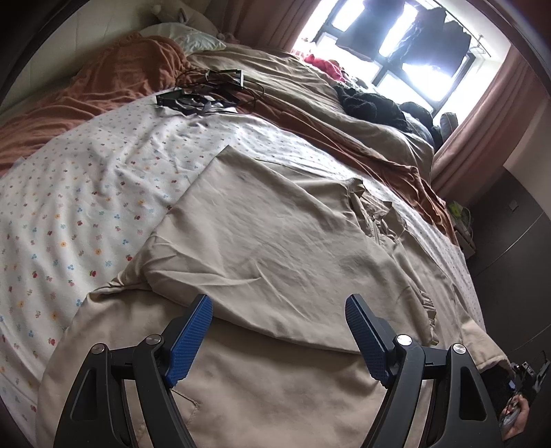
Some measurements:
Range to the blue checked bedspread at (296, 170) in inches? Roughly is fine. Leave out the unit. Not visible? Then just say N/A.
N/A
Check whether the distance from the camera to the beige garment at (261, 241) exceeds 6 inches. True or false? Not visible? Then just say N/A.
True.
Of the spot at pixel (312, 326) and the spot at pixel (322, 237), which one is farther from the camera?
spot at pixel (322, 237)
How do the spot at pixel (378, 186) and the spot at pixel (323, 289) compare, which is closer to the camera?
spot at pixel (323, 289)
